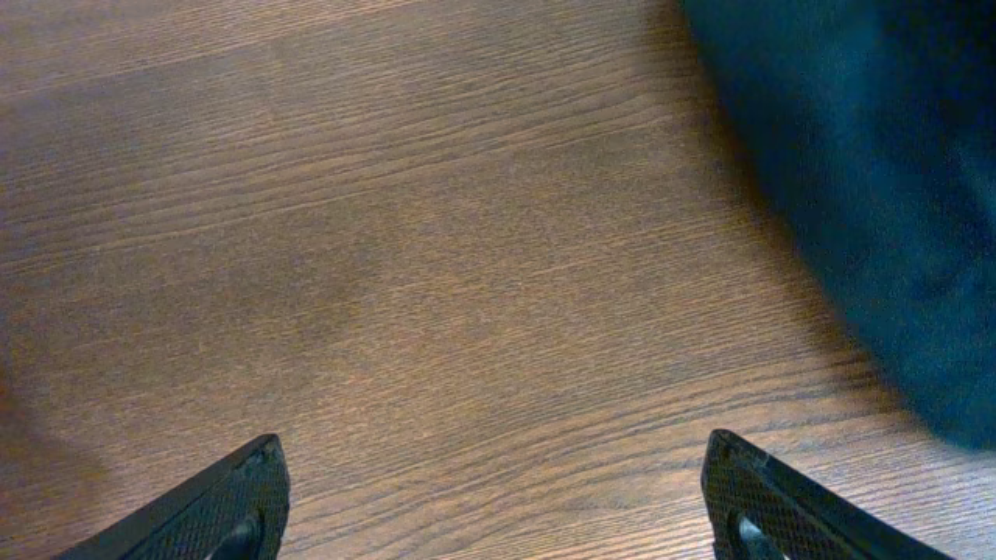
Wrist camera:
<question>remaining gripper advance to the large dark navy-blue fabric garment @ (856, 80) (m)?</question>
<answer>0.193 meters.</answer>
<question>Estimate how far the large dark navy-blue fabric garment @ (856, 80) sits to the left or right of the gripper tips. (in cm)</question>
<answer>Looks like 17.5 centimeters right.</answer>
